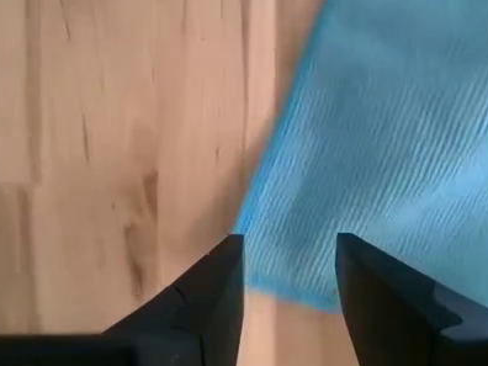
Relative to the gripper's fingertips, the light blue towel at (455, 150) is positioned 6 cm right, 2 cm up and 4 cm forward.
